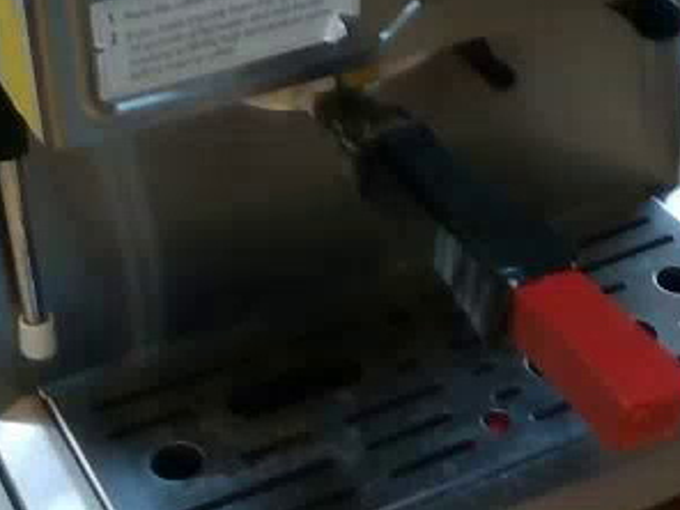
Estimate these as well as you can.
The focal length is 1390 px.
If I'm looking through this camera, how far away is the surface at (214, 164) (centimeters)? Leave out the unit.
48

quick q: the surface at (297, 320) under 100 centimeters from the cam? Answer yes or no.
Yes

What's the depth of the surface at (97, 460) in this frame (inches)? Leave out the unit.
19

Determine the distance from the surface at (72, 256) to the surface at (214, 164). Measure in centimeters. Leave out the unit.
6

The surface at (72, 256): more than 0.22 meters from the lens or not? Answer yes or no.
Yes

